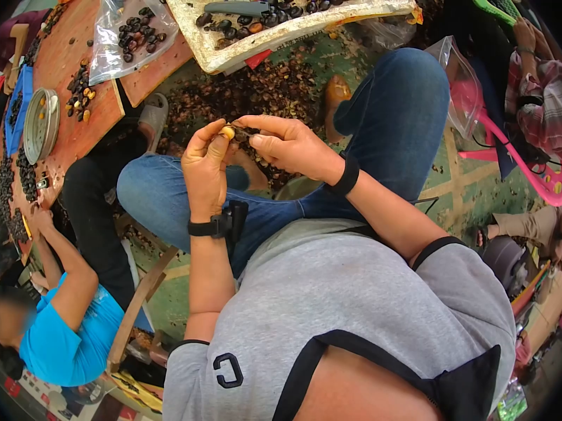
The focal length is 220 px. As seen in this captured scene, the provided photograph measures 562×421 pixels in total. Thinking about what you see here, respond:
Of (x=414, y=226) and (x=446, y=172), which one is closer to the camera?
(x=414, y=226)

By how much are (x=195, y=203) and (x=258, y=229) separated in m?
0.151

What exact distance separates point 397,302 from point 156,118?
85.4 centimetres

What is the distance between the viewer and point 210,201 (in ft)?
0.963

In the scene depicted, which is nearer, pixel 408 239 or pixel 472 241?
pixel 408 239

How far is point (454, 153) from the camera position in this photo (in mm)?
683

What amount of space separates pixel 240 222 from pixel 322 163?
0.586 ft

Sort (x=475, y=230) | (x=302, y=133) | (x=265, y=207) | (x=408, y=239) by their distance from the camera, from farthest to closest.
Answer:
1. (x=475, y=230)
2. (x=265, y=207)
3. (x=408, y=239)
4. (x=302, y=133)

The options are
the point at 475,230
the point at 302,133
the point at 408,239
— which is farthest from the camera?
the point at 475,230

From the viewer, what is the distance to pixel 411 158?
0.910ft

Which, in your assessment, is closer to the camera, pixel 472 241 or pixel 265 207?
pixel 265 207

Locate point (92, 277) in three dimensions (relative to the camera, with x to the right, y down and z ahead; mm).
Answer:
(-503, 179, 390)

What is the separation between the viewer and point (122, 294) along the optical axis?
1.638 feet

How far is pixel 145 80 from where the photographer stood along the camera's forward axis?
1.072 feet

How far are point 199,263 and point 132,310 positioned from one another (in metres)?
0.436

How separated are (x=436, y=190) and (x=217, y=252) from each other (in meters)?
0.883

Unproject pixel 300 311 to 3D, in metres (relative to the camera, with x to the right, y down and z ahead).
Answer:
(0.020, 0.101, 0.199)

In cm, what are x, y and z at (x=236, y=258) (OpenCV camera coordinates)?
(-8.9, 9.6, 41.6)

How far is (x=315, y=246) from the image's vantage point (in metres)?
0.301

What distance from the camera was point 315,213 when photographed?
0.393 metres

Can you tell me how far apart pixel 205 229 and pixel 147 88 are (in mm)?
330

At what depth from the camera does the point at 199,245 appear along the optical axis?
12.37 inches

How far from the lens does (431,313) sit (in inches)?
5.81
